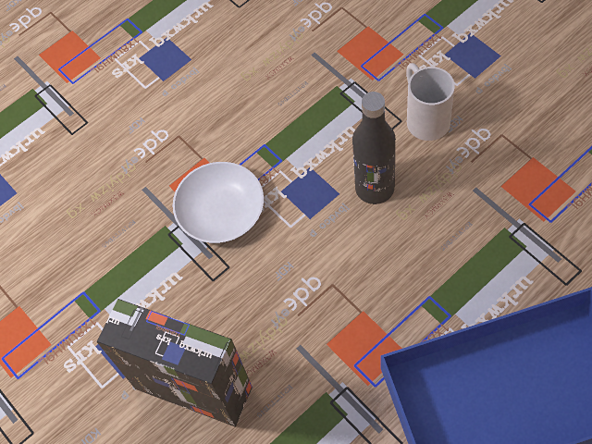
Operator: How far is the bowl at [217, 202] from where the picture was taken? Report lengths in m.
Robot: 1.43
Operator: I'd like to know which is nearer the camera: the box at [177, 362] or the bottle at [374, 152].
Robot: box
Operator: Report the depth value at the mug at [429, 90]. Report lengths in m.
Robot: 1.44
